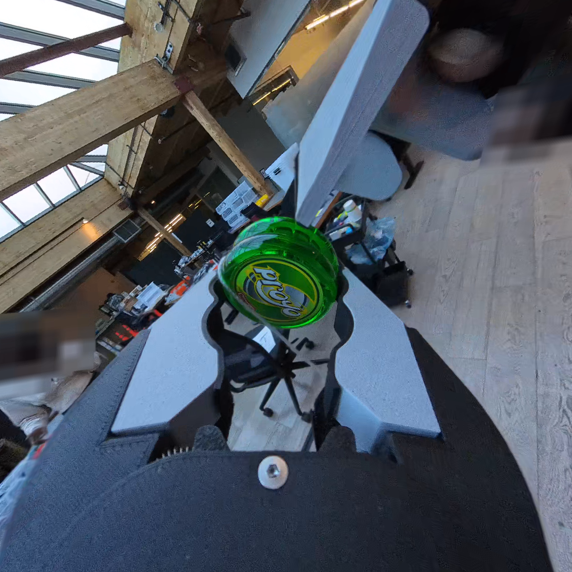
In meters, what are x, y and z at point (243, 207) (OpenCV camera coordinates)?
(-0.817, -1.493, 4.946)

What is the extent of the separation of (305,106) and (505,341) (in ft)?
17.04

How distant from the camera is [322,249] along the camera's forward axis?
12.0 cm

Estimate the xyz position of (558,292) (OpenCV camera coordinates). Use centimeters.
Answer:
(123.6, 3.2, 119.9)

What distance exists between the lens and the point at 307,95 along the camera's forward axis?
4.76m

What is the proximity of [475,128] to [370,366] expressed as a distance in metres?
0.09

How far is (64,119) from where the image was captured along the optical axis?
3.21m

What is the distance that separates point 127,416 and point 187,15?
5.12m

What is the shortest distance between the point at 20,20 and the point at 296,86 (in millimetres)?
4063

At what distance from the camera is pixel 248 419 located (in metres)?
2.00

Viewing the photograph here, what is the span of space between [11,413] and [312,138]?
111.38 inches

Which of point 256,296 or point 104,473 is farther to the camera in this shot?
point 256,296

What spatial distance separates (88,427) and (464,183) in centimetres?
293.6

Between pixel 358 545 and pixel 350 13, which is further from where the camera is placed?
pixel 350 13

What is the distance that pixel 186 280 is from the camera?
3.91 metres

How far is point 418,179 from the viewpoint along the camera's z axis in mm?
3012

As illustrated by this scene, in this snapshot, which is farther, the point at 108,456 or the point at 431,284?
the point at 431,284

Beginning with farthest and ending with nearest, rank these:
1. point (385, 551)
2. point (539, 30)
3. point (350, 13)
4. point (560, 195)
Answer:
1. point (350, 13)
2. point (560, 195)
3. point (539, 30)
4. point (385, 551)

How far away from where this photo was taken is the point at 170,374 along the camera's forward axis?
2.90 inches

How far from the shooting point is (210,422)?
7.1 cm

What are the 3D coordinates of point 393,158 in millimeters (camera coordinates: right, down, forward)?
(63, -75, 156)

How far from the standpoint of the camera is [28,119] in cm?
299.6

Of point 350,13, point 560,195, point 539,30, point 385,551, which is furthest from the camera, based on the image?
point 350,13
